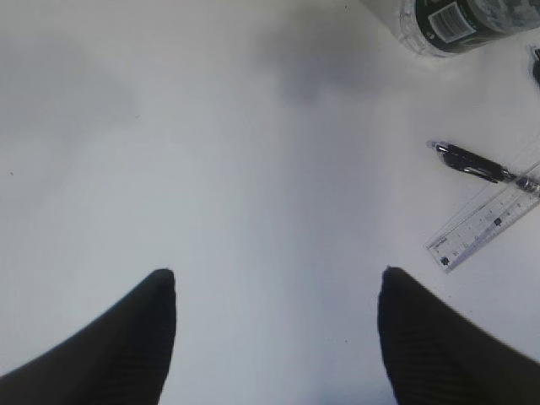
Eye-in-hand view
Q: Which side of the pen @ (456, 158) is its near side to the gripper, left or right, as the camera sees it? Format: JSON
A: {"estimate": "left"}
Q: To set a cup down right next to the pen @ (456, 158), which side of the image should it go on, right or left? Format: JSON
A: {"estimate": "right"}
